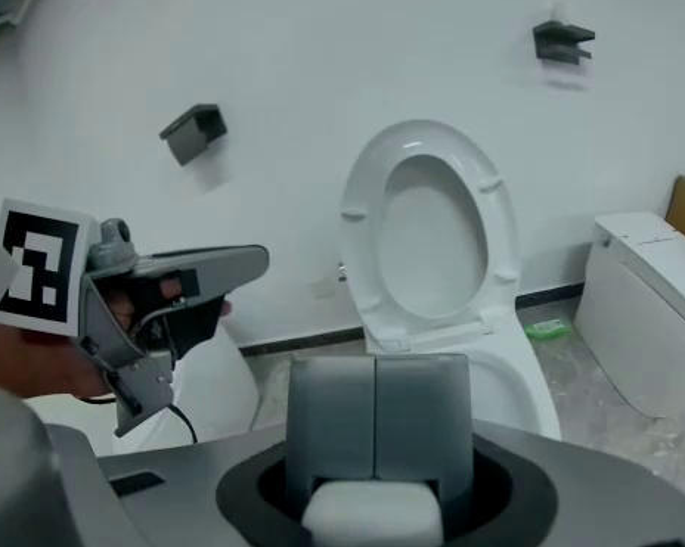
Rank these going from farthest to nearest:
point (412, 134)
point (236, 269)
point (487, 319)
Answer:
point (487, 319)
point (412, 134)
point (236, 269)

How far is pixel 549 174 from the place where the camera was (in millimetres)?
542

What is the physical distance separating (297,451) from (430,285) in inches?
18.00

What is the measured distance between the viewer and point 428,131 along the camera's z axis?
33.8cm

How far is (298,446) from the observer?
2.41 inches

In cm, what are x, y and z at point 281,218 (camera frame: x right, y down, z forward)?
(-21.7, -19.3, 79.4)

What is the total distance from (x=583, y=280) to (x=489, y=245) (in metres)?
0.961

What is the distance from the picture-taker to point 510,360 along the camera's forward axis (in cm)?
36.0

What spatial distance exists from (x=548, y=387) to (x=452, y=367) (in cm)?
92.6

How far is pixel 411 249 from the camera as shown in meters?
0.454

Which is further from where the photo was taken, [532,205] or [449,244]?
[532,205]

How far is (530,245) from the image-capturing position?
690 millimetres

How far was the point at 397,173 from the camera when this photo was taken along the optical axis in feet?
1.251

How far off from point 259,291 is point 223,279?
89.7 centimetres

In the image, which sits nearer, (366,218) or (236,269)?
(236,269)

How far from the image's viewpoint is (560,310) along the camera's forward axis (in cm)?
73.5

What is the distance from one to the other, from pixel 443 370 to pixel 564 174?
3.110 ft

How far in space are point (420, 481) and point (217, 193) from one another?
92.8cm

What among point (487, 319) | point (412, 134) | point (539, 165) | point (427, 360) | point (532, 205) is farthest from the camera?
point (532, 205)

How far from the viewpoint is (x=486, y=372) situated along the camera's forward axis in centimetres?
42.2

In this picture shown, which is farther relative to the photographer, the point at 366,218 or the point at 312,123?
the point at 312,123

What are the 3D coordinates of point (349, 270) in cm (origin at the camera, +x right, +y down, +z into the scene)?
(1.3, -0.6, 44.9)

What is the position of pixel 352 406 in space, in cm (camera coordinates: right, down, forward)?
(0.2, 4.2, 6.4)
